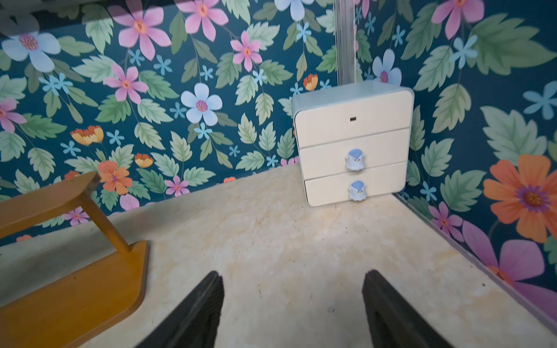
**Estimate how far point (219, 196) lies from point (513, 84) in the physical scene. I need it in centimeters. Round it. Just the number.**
48

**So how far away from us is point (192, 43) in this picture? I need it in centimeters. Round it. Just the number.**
40

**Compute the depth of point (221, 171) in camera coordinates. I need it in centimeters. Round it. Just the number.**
52

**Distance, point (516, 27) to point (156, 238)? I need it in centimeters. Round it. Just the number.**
56

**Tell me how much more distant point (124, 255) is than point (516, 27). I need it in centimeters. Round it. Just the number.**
14

